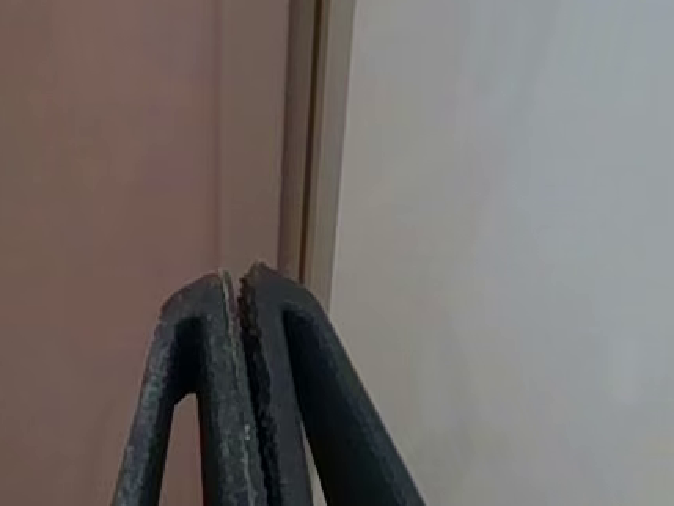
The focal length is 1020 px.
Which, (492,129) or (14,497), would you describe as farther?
(14,497)

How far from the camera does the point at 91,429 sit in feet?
2.188

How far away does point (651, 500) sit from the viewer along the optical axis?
2.350 feet

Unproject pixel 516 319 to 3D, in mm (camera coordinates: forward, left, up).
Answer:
(610, -98, -39)

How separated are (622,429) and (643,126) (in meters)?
0.210

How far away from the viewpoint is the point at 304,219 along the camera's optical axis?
57.8cm

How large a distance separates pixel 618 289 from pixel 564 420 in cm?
9.6

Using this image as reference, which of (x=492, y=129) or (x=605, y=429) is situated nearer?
(x=492, y=129)

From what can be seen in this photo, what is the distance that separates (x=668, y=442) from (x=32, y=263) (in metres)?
0.418

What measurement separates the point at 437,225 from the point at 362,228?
0.040m

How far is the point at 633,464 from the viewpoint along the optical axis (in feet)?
2.278

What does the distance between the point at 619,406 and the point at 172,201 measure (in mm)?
304

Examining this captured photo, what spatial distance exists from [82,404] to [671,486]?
1.295 ft

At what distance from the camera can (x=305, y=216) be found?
0.572 metres

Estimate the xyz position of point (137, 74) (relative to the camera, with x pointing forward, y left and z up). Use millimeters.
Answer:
(557, 110, 97)

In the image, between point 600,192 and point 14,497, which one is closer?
point 600,192

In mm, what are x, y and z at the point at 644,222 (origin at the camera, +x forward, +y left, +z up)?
(595, -162, 15)

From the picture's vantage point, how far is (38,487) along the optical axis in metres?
0.683

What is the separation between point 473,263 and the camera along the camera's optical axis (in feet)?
1.914

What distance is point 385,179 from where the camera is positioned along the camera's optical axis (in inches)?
21.46

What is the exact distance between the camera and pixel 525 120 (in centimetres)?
54.6
